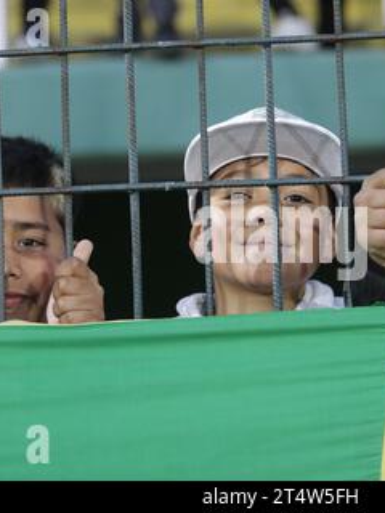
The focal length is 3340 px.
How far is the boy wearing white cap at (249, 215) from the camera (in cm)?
591.4
